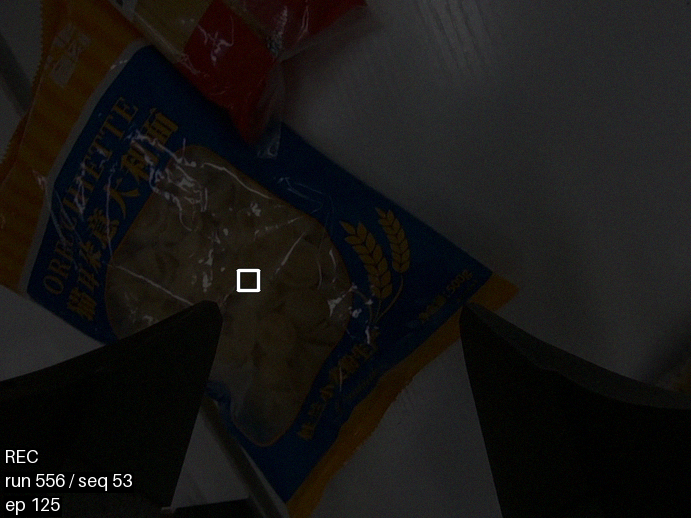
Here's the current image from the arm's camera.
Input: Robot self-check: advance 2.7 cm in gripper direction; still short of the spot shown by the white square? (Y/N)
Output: Y.
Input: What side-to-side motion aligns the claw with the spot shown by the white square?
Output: 4.8 cm left.
